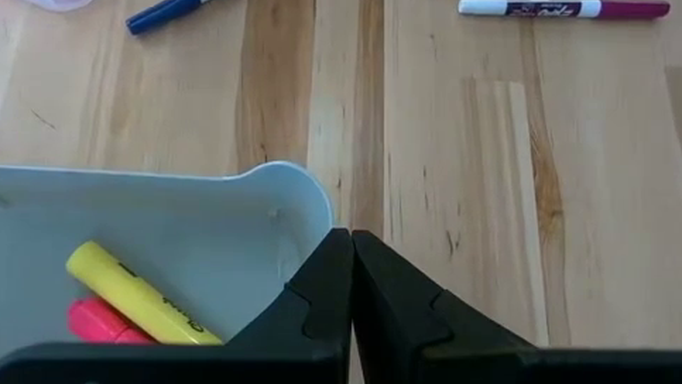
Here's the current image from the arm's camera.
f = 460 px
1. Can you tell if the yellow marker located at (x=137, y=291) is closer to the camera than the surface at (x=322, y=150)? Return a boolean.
True
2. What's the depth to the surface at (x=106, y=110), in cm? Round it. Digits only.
25
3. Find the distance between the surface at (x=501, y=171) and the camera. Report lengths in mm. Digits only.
270
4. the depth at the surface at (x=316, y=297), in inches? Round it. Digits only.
3
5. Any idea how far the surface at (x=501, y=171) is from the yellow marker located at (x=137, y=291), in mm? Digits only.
206
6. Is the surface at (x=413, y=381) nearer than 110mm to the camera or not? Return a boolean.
True
